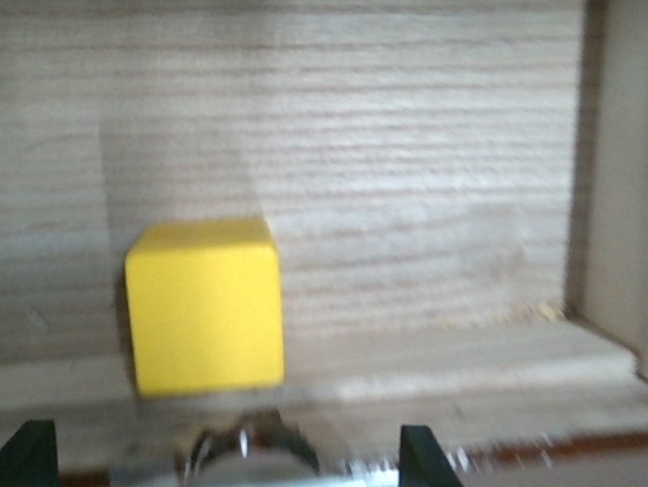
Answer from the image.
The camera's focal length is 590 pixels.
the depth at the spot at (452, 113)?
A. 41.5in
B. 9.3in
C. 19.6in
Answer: B.
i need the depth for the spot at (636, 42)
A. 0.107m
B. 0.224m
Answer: B.
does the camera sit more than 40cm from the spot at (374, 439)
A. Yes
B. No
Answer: B.
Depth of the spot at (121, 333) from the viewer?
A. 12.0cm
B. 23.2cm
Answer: B.
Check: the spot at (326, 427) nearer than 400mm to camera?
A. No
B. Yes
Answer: B.
